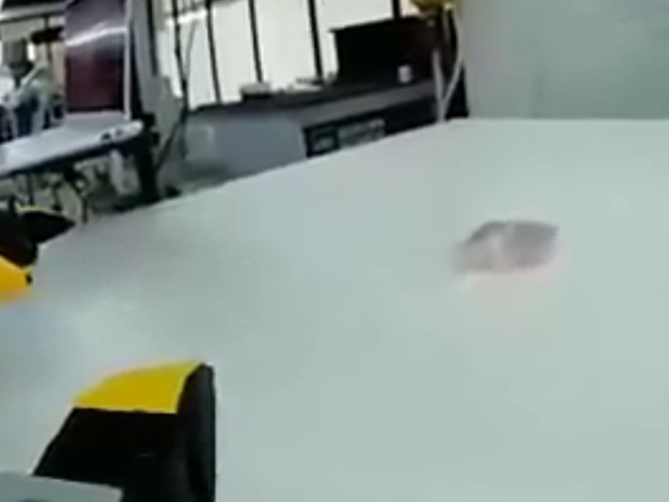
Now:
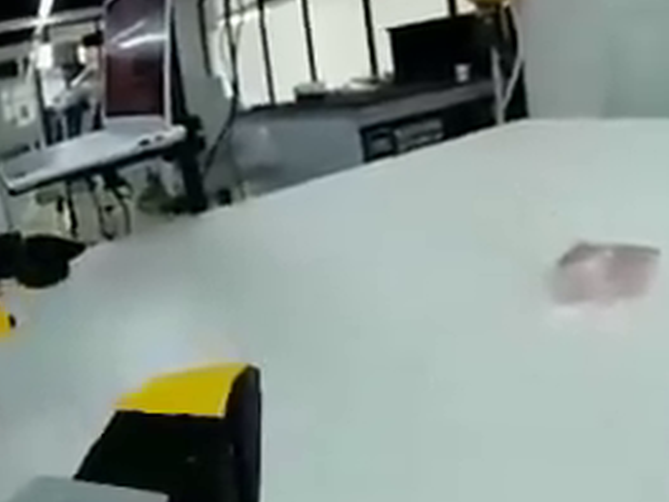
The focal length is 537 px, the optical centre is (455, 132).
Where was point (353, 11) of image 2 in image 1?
[299, 12]
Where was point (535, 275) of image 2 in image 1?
[449, 254]
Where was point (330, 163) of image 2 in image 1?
[276, 160]
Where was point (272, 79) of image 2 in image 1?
[218, 79]
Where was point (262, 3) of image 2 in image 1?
[210, 3]
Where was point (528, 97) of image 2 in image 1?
[468, 98]
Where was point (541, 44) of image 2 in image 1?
[480, 47]
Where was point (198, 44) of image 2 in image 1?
[147, 42]
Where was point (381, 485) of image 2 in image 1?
[314, 405]
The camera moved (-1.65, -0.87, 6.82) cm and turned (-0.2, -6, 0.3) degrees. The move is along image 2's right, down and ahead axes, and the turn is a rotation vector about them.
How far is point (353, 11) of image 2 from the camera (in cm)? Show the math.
In image 1: (299, 12)
Lens distortion: too large to triangulate
Depth by eye ≈ 467.0 cm
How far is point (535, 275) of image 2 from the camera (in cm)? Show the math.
In image 1: (449, 254)
Lens distortion: small
Without the rotation = (449, 254) rotated by (0.2, 6, -0.3) degrees = (506, 252)
Shift in x = 506 - 535 = -29 px
Pixels from centre = 506 - 455 = 51 px
Depth = (focal length × move right - pixels from centre × move ahead) / shift = (537 × (-1.65) - 51 × 6.82) / (-29) = (-886.05 - 347.82) / (-29) = -1233.87 / (-29) = 42.5 cm
